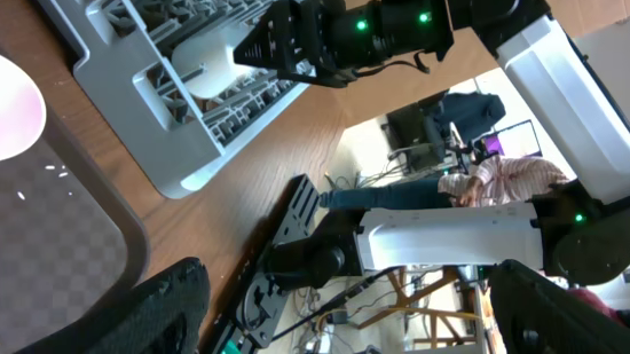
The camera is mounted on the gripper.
Lateral offset, tool tip to the white cup? Tell me briefly. Close to 229mm left.
How far must you still advance to be level with the white cup? Tell me briefly. Roughly 166mm.
